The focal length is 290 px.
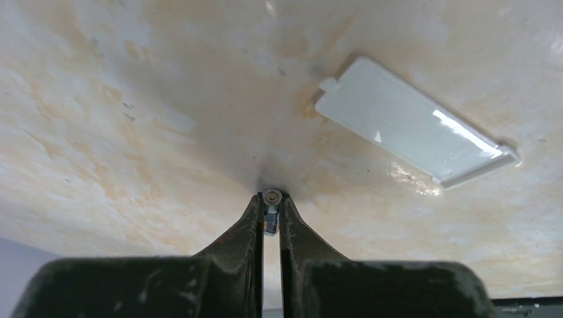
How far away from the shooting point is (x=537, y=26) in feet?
0.20

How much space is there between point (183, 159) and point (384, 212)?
101mm

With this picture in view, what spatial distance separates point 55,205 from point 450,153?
302 mm

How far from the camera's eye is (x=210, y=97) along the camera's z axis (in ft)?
0.33

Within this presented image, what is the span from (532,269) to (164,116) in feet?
0.67

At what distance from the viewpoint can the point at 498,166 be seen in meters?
0.10

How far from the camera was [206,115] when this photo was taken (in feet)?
0.36

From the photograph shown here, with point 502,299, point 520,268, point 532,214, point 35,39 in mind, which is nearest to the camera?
point 35,39

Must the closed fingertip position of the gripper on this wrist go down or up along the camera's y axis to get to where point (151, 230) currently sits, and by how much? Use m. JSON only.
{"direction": "down", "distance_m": 0.040}

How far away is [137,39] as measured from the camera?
3.42 inches

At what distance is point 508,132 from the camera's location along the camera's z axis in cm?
8.6

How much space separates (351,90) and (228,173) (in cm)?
7.8

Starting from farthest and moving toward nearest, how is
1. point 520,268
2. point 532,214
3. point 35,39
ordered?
point 520,268, point 532,214, point 35,39

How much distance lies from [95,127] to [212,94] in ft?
0.23

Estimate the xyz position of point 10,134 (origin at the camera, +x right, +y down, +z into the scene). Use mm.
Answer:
(-150, -15, 157)

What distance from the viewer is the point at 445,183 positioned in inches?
4.39

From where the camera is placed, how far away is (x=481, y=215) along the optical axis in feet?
0.41

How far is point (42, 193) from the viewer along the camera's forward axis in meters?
0.23

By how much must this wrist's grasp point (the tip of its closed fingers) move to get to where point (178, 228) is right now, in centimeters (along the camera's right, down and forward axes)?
(-7.9, 3.4, 8.2)

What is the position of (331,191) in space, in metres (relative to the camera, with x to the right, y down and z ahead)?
(0.023, 0.014, 0.135)

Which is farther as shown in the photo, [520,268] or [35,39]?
[520,268]

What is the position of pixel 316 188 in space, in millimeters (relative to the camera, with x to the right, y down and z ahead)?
(16, 13, 135)

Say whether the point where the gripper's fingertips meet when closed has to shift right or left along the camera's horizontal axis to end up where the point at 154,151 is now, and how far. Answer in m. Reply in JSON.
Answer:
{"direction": "left", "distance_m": 0.058}

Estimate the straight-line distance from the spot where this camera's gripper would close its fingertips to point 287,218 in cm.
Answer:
4.0

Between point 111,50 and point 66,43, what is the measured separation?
0.053ft

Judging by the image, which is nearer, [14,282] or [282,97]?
[282,97]

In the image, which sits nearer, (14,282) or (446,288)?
(446,288)
